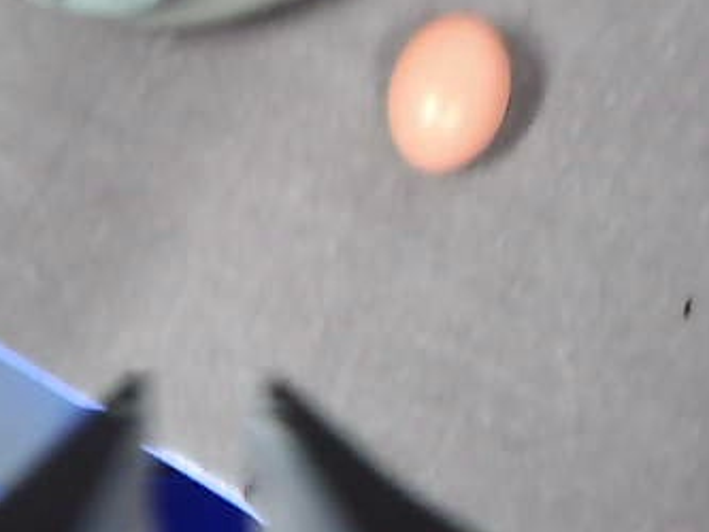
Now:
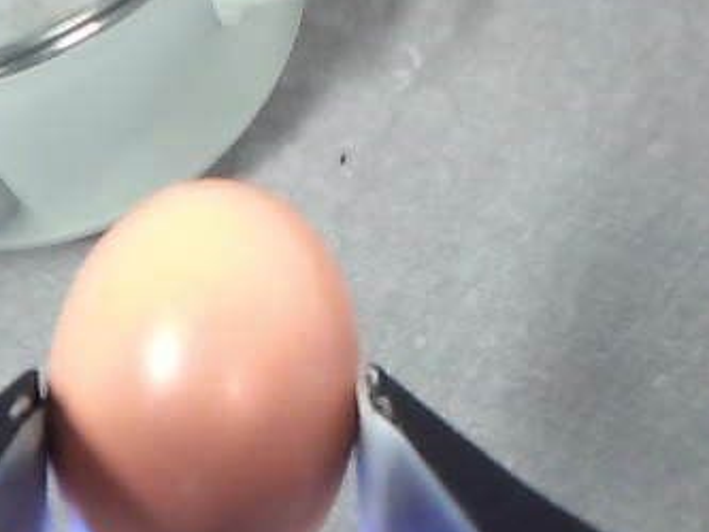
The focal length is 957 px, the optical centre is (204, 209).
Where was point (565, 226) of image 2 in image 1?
out of view
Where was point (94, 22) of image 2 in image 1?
out of view
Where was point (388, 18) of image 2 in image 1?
out of view
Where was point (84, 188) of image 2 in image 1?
out of view
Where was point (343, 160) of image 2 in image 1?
out of view
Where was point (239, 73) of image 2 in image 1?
out of view
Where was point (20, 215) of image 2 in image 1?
out of view
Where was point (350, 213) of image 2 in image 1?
out of view
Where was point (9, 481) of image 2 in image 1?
on the gripper
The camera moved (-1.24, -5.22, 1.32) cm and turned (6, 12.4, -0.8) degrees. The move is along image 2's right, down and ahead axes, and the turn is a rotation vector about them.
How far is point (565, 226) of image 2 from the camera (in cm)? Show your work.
Match in image 1: out of view, so can't triangulate
Depth by eye: about 38.0 cm
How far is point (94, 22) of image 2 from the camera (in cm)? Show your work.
Match in image 1: out of view, so can't triangulate
Depth by eye: about 28.5 cm
